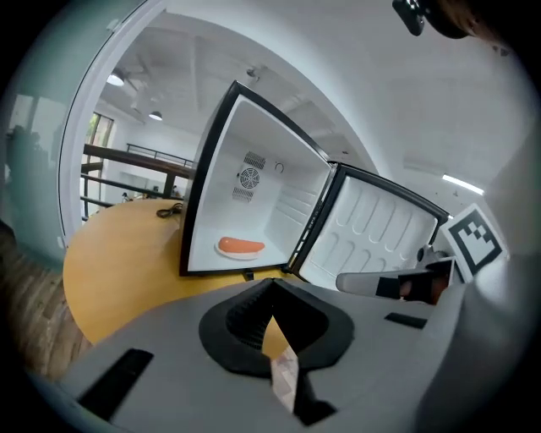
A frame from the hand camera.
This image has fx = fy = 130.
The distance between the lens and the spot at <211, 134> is 197 mm.
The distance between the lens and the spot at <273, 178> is 552 mm.
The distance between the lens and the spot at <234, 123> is 286 mm.
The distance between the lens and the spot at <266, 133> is 313 mm.
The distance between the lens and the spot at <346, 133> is 1416 mm.
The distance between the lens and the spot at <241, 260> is 401 mm.
